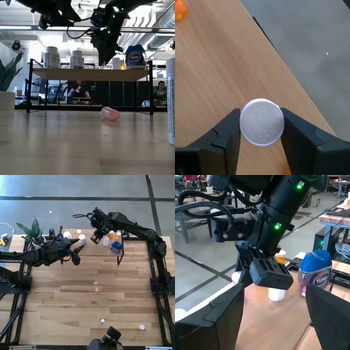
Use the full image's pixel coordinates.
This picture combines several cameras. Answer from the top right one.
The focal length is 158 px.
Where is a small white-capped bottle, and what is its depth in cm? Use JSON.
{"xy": [261, 123], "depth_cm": 8.9}
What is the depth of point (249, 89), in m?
0.154
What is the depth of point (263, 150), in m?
0.150
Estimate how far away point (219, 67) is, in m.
0.152
